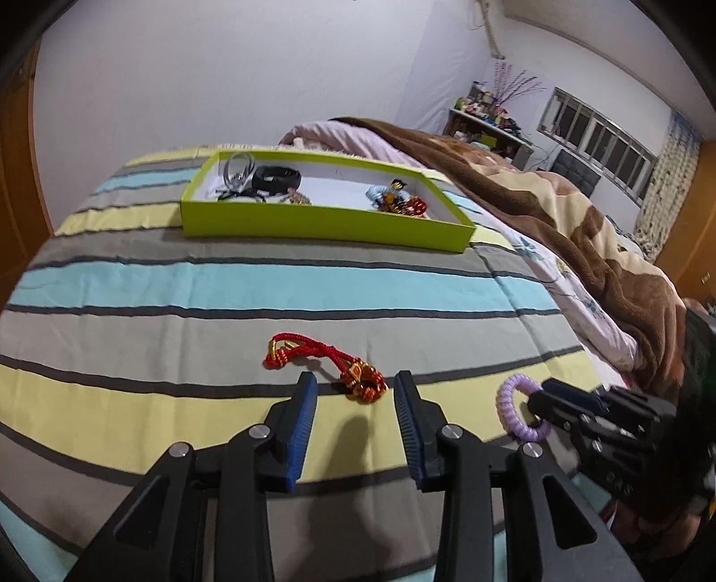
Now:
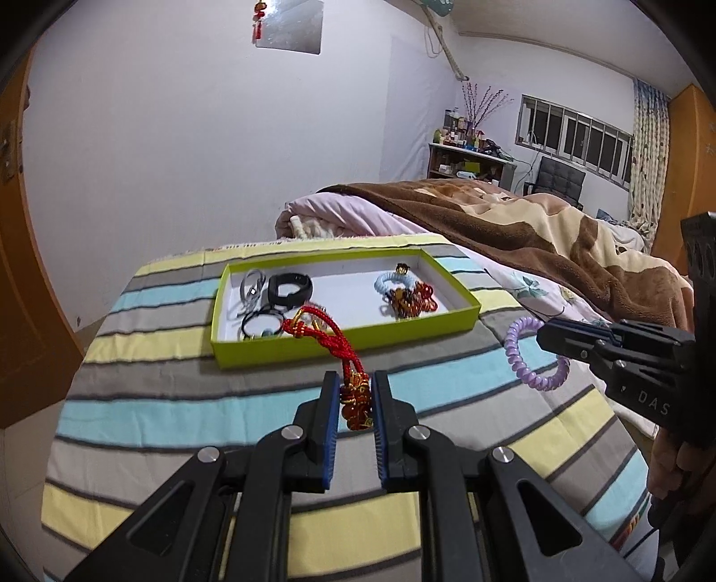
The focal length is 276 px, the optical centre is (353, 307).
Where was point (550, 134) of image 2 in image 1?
[574, 131]
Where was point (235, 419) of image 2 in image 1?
[183, 283]
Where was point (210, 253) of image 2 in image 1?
[204, 149]
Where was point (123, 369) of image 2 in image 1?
[88, 237]
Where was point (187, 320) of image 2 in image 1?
[164, 198]
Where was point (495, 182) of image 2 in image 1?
[508, 160]
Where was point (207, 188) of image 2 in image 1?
[215, 108]
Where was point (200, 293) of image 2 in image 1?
[185, 177]
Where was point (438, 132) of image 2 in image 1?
[461, 100]
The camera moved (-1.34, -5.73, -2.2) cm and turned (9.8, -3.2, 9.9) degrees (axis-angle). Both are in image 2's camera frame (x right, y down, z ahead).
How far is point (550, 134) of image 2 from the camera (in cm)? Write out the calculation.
In image 1: (574, 131)
Lens distortion: too large to triangulate
Depth ≈ 161.4 cm
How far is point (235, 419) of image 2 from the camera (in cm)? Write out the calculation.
In image 1: (183, 283)
Lens distortion: too large to triangulate
Depth ≈ 19.1 cm
